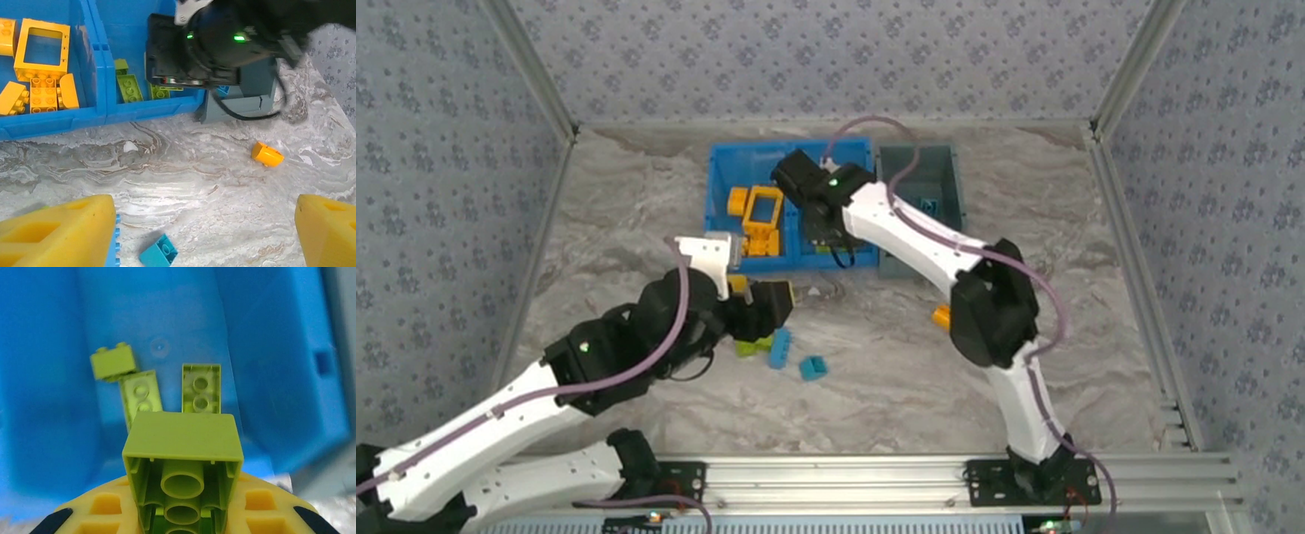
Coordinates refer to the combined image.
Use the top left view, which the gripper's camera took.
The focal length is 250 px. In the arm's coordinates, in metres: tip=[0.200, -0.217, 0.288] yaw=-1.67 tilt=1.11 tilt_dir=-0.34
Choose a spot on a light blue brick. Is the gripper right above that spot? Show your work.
Light blue brick: pixel (158, 251)
Where the gripper would land: (108, 262)
Offset right in the picture ~ 0.052 m
Offset up in the picture ~ 0.011 m
Picture right, in the arm's axes = (cos(yaw), sin(yaw)) = (cos(-1.67), sin(-1.67)) = (-0.099, -0.995)
Picture up, in the arm's axes = (-sin(yaw), cos(yaw)) = (0.995, -0.099)
Move = offset right * picture right + offset up * picture up = 0.052 * (-0.099, -0.995) + 0.011 * (0.995, -0.099) = (0.006, -0.053) m
Goal = tip + move = (0.200, -0.217) + (0.006, -0.053) = (0.206, -0.270) m
Distance to move = sqrt(0.006**2 + (-0.053)**2) = 0.053 m
Lined up (within 0.02 m)? 0.053 >= 0.02, so no
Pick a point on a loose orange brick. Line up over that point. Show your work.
Loose orange brick: pixel (268, 154)
Where the gripper would land: (108, 262)
Offset right in the picture ~ 0.233 m
Offset up in the picture ~ 0.172 m
Picture right, in the arm's axes = (cos(yaw), sin(yaw)) = (cos(-1.67), sin(-1.67)) = (-0.099, -0.995)
Picture up, in the arm's axes = (-sin(yaw), cos(yaw)) = (0.995, -0.099)
Move = offset right * picture right + offset up * picture up = 0.233 * (-0.099, -0.995) + 0.172 * (0.995, -0.099) = (0.148, -0.249) m
Goal = tip + move = (0.200, -0.217) + (0.148, -0.249) = (0.348, -0.466) m
Distance to move = sqrt(0.148**2 + (-0.249)**2) = 0.290 m
Lined up before the move (within 0.02 m)? 0.290 >= 0.02, so no
